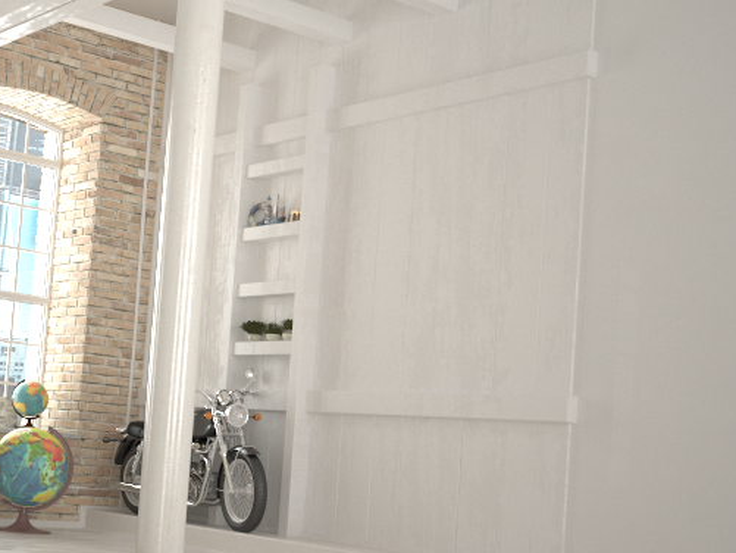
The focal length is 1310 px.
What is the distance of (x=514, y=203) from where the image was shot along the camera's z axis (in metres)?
9.37

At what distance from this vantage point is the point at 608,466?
8.58 m

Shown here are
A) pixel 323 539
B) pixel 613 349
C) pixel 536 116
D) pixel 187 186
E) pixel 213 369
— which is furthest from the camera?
pixel 213 369

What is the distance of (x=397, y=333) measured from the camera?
32.6 feet

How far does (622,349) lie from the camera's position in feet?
28.4

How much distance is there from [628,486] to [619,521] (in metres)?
0.22

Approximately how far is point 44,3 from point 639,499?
4745mm

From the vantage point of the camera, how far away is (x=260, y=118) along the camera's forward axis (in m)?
11.4

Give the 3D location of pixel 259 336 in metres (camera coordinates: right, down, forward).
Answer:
(-0.89, 0.49, 10.92)

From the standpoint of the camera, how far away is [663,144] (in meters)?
8.68

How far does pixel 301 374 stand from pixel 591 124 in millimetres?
2897

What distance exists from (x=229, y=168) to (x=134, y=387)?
220 cm

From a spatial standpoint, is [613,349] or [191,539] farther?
[191,539]

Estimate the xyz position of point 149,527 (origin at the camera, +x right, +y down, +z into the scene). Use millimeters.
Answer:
(-1043, 1216, 6263)

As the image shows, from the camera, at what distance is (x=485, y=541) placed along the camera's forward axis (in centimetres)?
910

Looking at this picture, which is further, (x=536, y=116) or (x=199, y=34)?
(x=536, y=116)

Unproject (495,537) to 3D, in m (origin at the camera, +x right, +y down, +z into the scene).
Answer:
(0.83, 1.74, 9.05)

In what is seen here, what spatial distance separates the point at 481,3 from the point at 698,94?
1927 mm

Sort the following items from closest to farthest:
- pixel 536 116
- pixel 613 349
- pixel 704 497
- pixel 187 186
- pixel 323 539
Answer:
1. pixel 187 186
2. pixel 704 497
3. pixel 613 349
4. pixel 536 116
5. pixel 323 539

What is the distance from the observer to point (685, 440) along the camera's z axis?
826cm

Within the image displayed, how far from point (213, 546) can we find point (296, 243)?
2.54 m

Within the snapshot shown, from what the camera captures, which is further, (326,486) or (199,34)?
(326,486)

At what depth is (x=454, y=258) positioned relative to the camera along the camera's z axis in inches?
380
